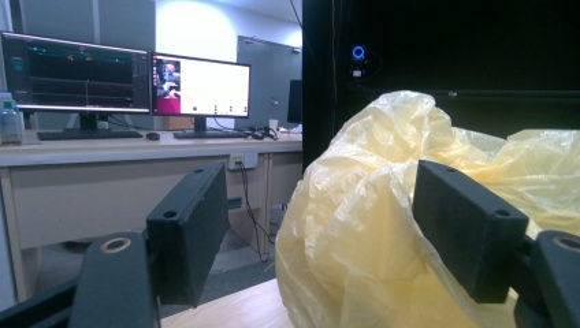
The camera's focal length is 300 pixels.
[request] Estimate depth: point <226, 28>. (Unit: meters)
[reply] Estimated at 3.72 m.
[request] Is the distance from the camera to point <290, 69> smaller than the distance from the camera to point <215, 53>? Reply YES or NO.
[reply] NO
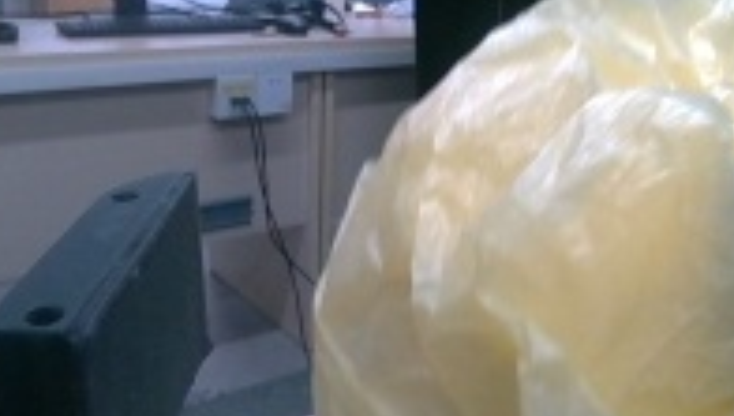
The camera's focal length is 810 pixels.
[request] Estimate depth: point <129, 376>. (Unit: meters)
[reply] Estimated at 0.08 m.
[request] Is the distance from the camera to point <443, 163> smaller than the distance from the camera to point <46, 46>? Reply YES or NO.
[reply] YES
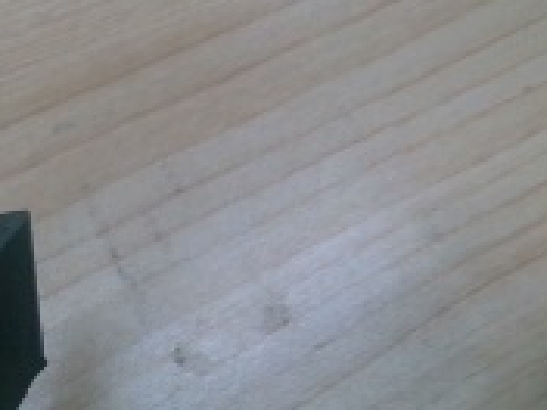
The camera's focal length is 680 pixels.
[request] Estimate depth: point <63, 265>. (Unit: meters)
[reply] Estimated at 0.12 m.
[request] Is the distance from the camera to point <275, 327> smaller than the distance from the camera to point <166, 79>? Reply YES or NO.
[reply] YES
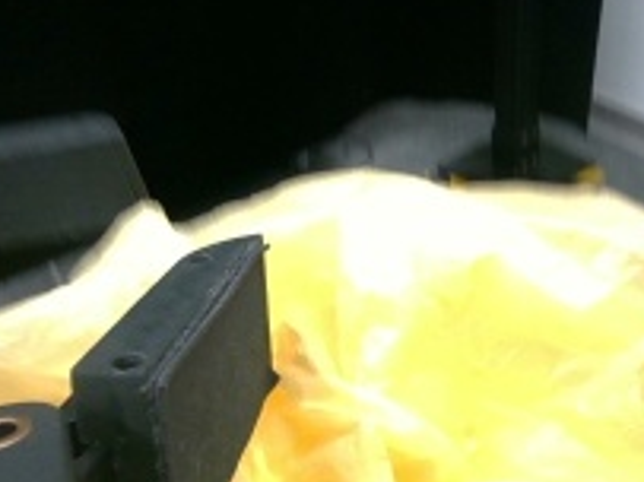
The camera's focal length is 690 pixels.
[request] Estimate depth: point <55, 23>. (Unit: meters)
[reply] Estimated at 1.20 m.
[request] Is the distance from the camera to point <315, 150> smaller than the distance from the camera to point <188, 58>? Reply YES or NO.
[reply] NO
